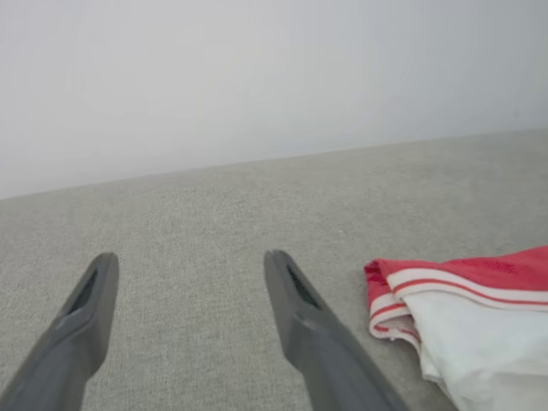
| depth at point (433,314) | 0.211 m |
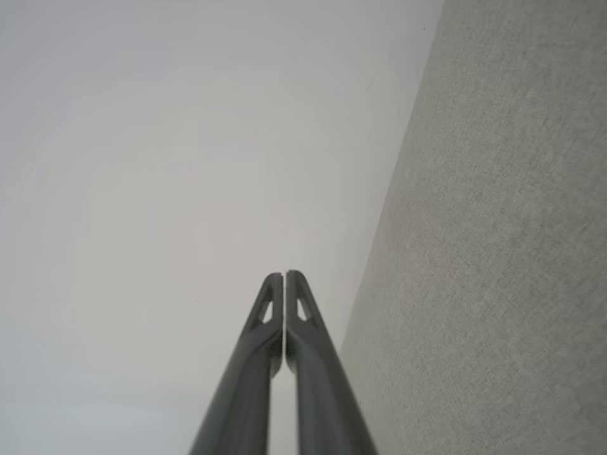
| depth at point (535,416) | 0.164 m |
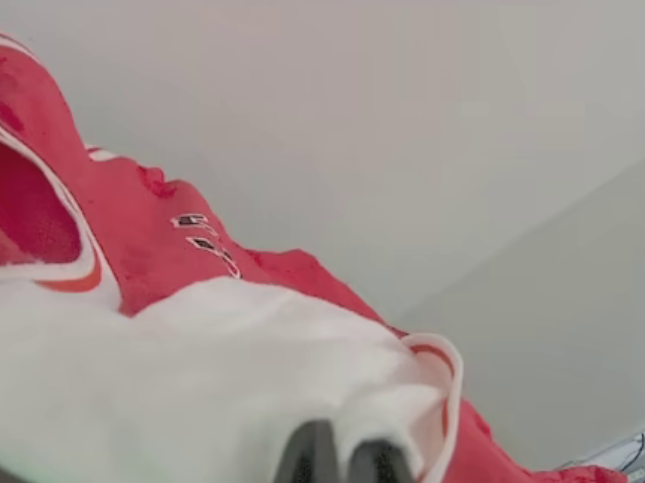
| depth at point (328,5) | 0.485 m |
